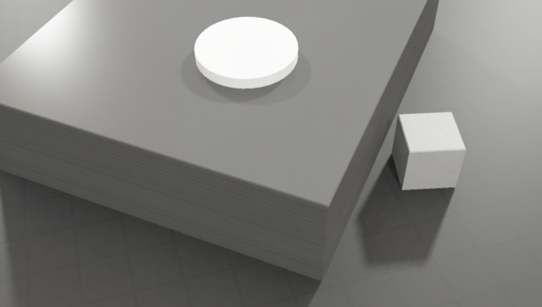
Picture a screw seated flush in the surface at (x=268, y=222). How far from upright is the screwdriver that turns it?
90°
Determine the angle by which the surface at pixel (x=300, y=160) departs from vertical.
90°
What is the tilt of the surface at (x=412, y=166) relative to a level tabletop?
90°
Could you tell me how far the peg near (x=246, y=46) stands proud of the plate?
0.6 cm
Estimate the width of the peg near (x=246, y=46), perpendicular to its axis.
5.2 cm
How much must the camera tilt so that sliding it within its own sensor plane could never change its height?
45°
